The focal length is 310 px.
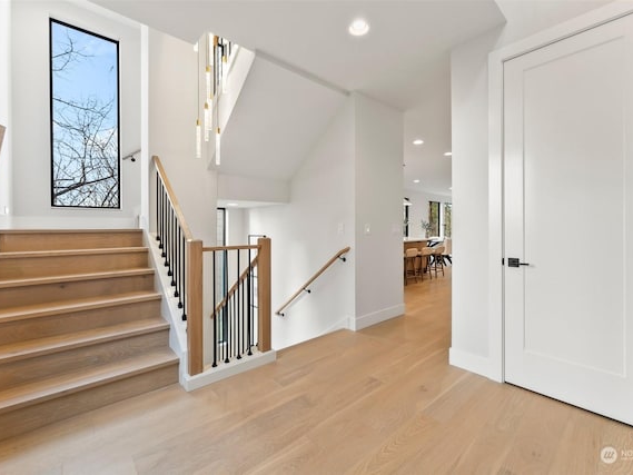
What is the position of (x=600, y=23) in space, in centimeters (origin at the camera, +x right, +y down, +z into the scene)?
(184, -138, 193)

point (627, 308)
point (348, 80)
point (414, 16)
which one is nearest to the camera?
point (627, 308)

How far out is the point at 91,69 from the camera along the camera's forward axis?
4632 mm

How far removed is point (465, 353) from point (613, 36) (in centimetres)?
248

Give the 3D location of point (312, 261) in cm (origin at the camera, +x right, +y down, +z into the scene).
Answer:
(-5, 36, 450)

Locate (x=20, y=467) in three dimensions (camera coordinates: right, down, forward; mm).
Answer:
(-1516, 1184, 1641)

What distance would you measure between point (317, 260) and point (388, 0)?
3.02 metres

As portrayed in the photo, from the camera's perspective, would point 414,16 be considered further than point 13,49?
No

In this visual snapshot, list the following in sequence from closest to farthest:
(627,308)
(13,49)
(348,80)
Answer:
(627,308), (348,80), (13,49)

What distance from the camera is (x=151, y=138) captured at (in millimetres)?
3700

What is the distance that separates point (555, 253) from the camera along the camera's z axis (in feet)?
7.03

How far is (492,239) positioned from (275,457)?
85.4 inches

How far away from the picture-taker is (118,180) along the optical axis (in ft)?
16.0

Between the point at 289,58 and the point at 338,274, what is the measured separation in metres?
2.48

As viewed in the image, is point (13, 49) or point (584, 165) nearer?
point (584, 165)

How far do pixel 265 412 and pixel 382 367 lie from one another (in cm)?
113

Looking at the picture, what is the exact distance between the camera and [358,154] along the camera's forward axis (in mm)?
3757

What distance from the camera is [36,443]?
6.00ft

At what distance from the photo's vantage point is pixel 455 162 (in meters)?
2.74

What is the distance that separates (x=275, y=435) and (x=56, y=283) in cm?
215

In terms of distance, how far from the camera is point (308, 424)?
76.9 inches

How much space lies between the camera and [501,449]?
1.69 metres
